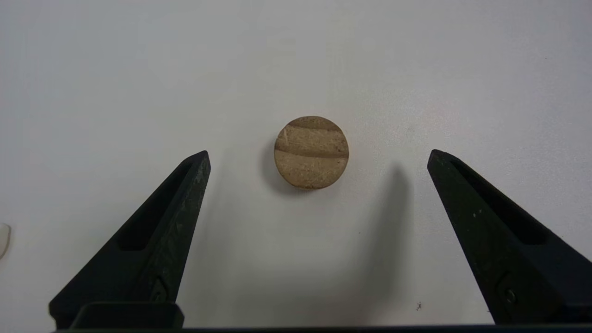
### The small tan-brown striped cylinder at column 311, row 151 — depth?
5 inches

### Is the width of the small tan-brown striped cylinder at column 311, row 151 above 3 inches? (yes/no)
No

